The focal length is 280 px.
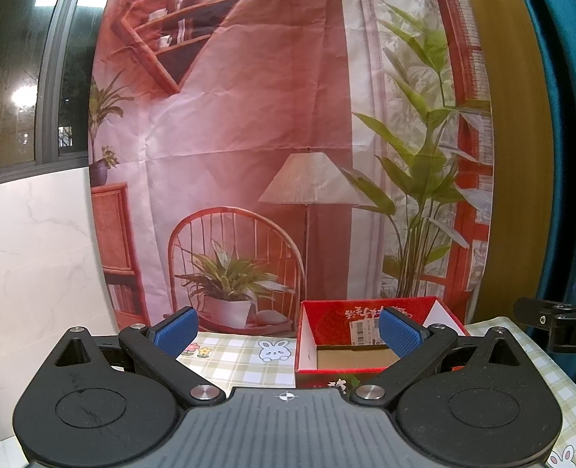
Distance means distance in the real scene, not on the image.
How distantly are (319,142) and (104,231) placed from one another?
741mm

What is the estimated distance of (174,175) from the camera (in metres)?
0.712

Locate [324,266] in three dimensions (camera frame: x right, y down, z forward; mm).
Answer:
(91, 82, 699)

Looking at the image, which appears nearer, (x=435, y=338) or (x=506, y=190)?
(x=435, y=338)

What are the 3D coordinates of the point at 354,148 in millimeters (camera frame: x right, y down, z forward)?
(153, -197, 614)

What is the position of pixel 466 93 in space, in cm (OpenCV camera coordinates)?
(44.8, -35.9, 53.7)

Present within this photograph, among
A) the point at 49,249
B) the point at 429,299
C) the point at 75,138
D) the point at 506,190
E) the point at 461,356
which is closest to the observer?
the point at 461,356

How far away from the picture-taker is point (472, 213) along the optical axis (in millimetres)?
609

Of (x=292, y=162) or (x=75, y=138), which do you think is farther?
(x=75, y=138)

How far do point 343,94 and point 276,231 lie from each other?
14.56 inches

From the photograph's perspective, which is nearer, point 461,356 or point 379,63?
point 461,356

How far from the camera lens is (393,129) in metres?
0.595

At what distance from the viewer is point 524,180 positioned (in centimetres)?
58.1

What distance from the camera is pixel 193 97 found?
65.9 centimetres

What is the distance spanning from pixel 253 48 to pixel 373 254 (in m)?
0.612

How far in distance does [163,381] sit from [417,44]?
2.565 feet

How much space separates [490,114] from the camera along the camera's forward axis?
21.01 inches

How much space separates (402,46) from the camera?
538 millimetres

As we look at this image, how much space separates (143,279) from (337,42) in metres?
0.883

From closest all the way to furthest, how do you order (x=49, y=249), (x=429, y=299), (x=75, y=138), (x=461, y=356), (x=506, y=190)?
(x=461, y=356) < (x=429, y=299) < (x=506, y=190) < (x=49, y=249) < (x=75, y=138)

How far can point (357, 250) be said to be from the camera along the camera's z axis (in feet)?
2.247

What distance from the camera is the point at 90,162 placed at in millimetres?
758

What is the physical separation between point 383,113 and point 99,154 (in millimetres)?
854
